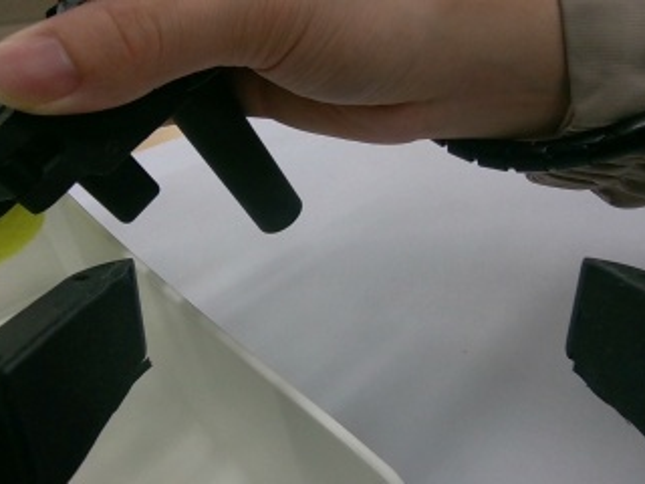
<question>Compared with pixel [363, 57], is pixel [436, 93] closer to the camera? Return a boolean.</question>
<answer>False</answer>
<question>What's the z-distance of pixel [184, 65] from the camera, in mm? Digits only.</question>
<answer>102</answer>
<question>Is pixel [234, 317] less than 200 millimetres away from where the picture was taken? Return a boolean.</question>
<answer>False</answer>
<question>Pixel [45, 146] or pixel [176, 343], which one's closer?</question>
<answer>pixel [45, 146]</answer>
<question>Estimate how far from the lens pixel [517, 325] is. In mm, please. Digits only.</question>
<answer>282</answer>
